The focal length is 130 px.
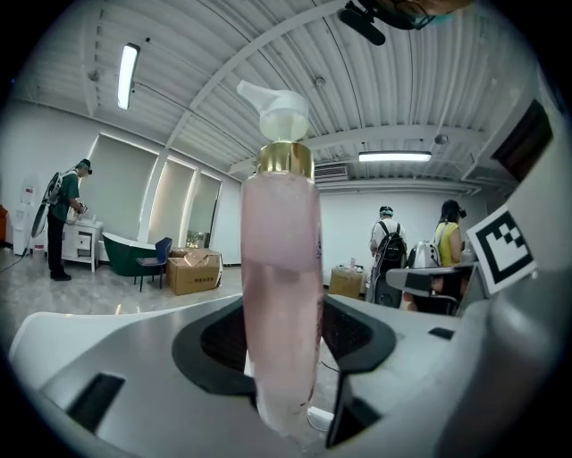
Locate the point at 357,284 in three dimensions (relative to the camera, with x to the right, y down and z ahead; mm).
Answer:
(1292, 1012, 2235)

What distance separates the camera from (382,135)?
154.3cm

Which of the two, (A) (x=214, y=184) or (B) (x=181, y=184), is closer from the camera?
(B) (x=181, y=184)

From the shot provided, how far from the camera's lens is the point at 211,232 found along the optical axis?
3.754 m

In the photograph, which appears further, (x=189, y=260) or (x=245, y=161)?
(x=245, y=161)

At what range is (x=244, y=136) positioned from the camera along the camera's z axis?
7.619 ft

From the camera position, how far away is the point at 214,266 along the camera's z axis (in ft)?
7.325

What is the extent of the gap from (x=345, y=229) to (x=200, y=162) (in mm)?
4343

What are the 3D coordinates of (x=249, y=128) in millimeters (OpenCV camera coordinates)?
(-682, -1871, 2097)

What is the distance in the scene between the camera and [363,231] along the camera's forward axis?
3118 millimetres

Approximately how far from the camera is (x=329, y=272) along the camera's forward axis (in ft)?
11.238

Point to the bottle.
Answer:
(281, 286)

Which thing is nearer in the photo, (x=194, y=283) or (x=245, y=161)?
(x=194, y=283)

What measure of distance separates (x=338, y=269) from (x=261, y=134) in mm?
3073

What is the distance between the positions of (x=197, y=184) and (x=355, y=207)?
4.298 meters

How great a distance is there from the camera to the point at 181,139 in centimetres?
231.8

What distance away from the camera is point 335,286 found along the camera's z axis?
244.7 cm

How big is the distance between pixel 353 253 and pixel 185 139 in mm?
4885
